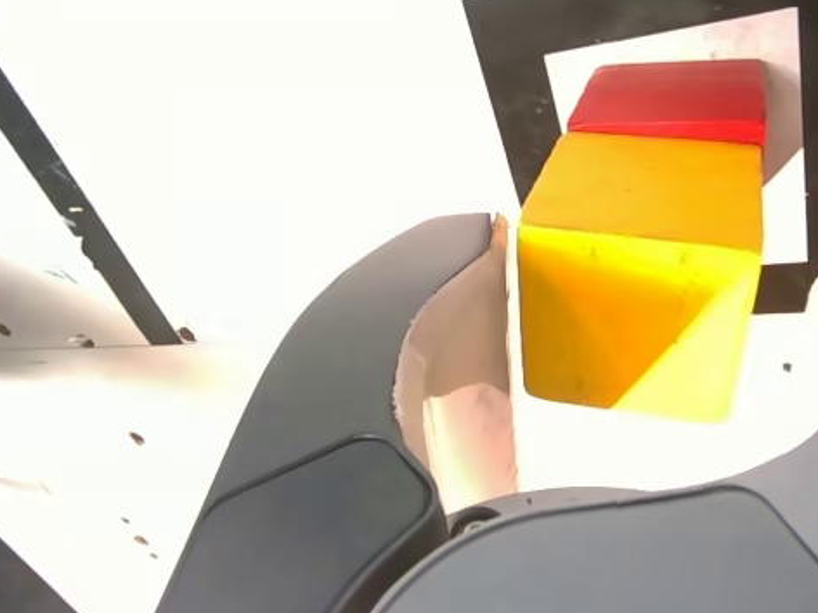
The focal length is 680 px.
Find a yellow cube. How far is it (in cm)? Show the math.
Position in the image: (638, 232)
Edge pixels: (519, 264), (756, 285)
Span in pixels = sqrt((756 - 519)^2 + (285 - 264)^2) = 238 px
True span ≈ 3.7 cm
Depth = focal length * true span / span in pixels = 680 * 3.7 / 238 = 10.6 cm
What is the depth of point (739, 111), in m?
0.137
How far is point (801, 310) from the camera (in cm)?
20.1
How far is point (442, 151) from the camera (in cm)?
20.2
